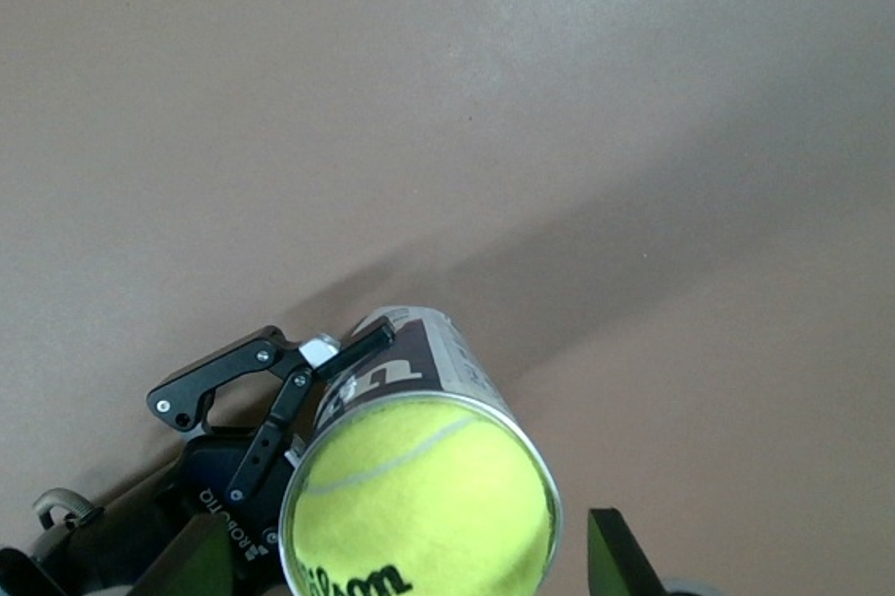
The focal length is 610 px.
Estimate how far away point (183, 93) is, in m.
0.331
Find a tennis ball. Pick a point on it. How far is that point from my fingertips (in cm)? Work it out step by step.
Where the fingertips would meet: at (410, 521), depth ≈ 16.4 cm
Tennis ball: at (420, 518), depth ≈ 15.2 cm
Forward = object depth - fingertip depth = 15.2 - 16.4 = -1.2 cm
Right of the fingertips ≈ 0.3 cm
Down from the fingertips ≈ -0.5 cm
Distance = √(forward² + right² + down²) = √((-1.2)² + 0.3² + (-0.5)²) = 1.3 cm
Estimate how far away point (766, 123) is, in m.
0.362
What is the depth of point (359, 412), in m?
0.165
